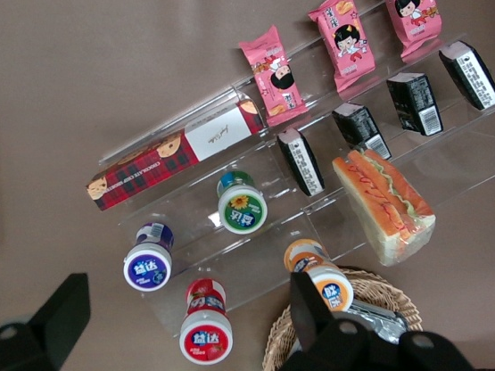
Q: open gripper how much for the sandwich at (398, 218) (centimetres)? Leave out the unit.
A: 5.9
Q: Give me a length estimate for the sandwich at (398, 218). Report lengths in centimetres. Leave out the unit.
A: 11.5
